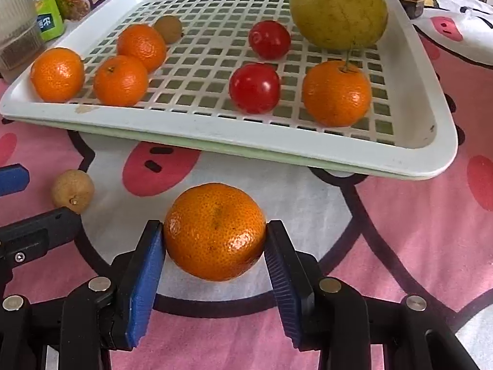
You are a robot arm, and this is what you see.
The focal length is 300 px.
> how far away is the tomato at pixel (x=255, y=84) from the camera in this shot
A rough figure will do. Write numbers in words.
Sixteen centimetres
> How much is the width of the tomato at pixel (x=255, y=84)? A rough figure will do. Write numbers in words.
Three centimetres
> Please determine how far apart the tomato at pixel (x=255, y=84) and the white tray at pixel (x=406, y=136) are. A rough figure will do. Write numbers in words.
Nine centimetres
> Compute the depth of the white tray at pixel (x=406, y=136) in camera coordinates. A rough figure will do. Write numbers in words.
Fourteen centimetres
